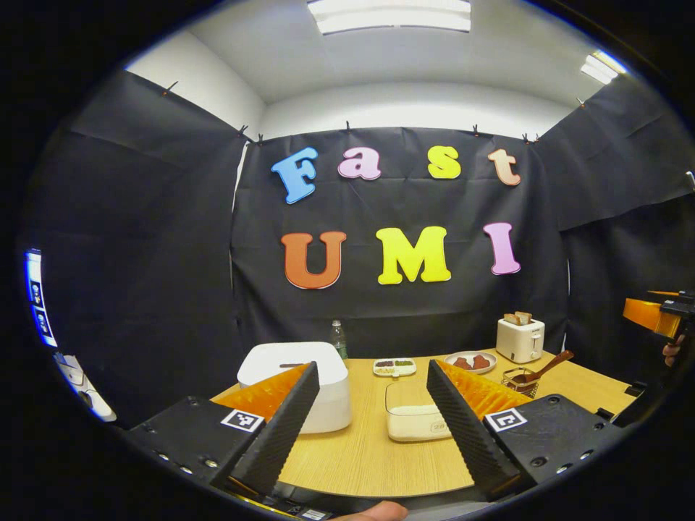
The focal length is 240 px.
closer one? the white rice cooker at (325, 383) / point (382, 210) The white rice cooker at (325, 383)
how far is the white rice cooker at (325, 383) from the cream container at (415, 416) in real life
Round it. 8 in
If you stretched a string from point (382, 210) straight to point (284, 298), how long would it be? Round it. 25 in
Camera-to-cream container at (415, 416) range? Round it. 13 in
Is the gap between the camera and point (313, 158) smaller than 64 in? Yes
